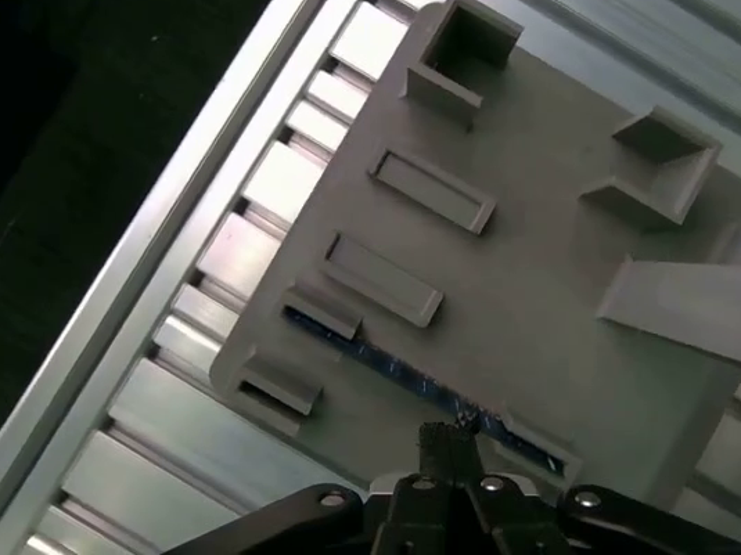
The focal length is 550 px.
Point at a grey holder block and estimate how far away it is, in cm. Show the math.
Pixel: (665, 139)
Edges: (627, 220), (677, 121)
Size in pixels = sqrt((677 - 627)**2 + (220 - 121)**2) = 111 px
Physical size ~ 4.6 cm
Depth = focal length * physical size / size in pixels = 550 * 4.6 / 111 = 22.8 cm
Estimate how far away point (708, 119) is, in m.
0.265
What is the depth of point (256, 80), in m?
0.260
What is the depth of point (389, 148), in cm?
24.1
